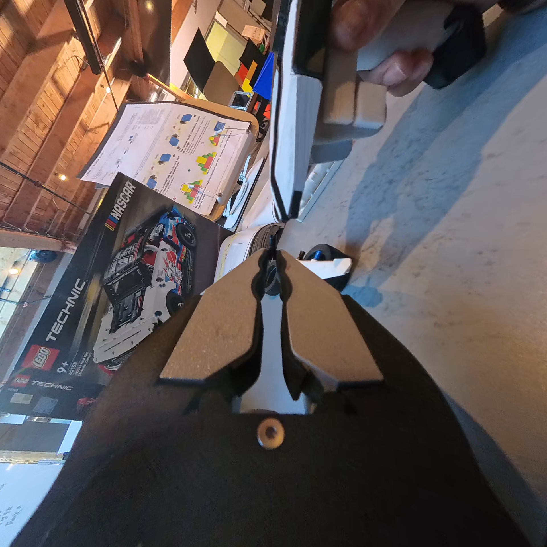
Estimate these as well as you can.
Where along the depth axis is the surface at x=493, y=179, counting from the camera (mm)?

Close to 118 millimeters.

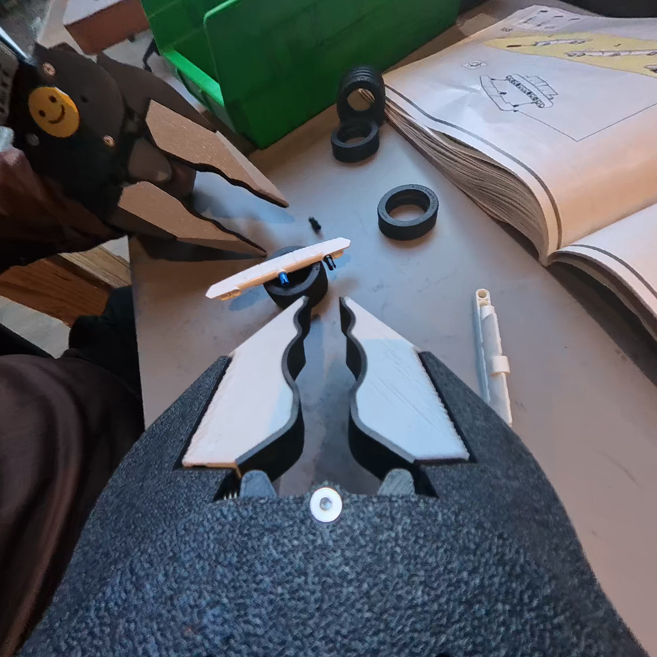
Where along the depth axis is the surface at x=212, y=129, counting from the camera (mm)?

Close to 184 millimeters.

